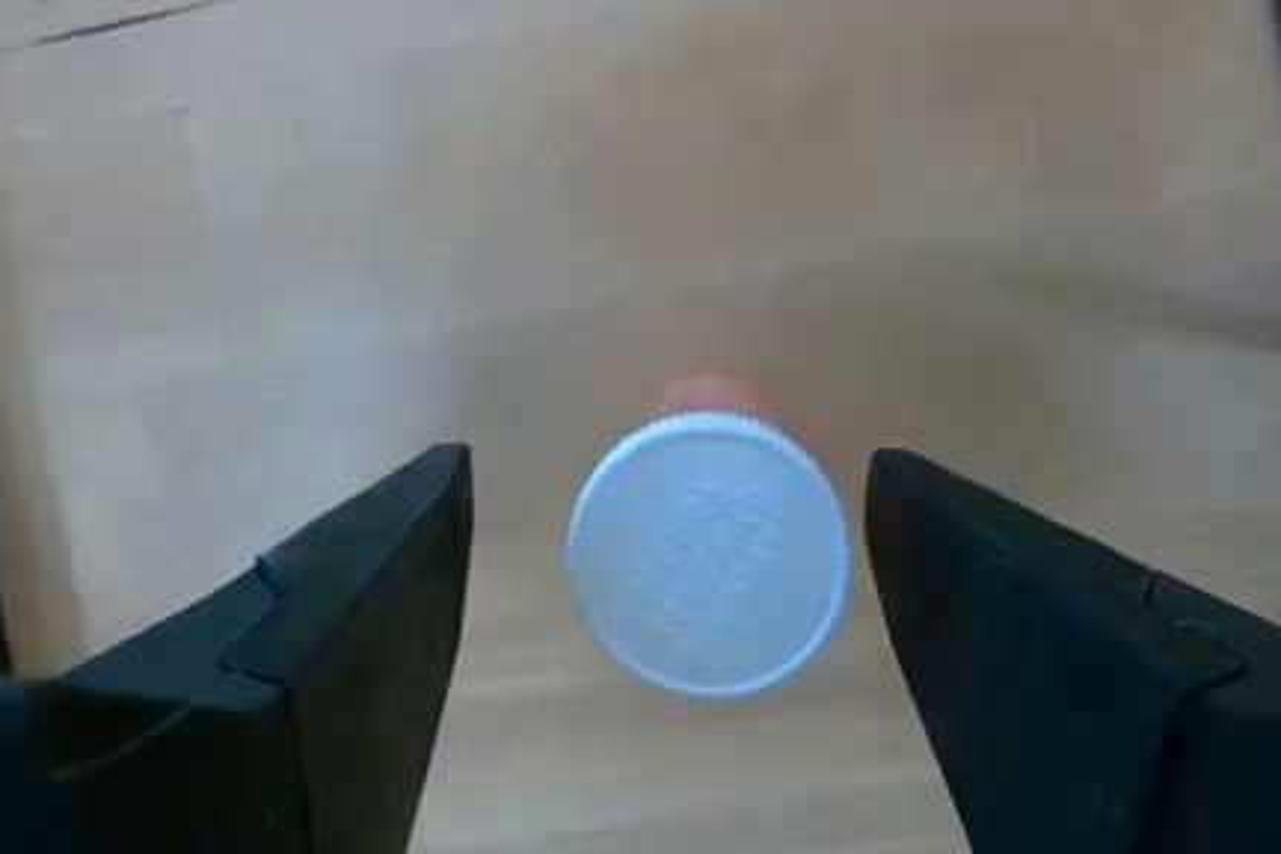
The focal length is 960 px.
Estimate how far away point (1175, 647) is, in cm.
6.3
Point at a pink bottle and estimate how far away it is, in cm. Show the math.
Pixel: (710, 555)
Edges: (624, 438), (796, 671)
Span in pixels = √((796 - 624)² + (671 - 438)²) = 290 px
Actual span ≈ 2.7 cm
Distance from the camera = focal length · actual span / span in pixels = 960 · 2.7 / 290 = 8.9 cm
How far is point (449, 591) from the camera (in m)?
0.09
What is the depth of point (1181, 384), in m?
0.14
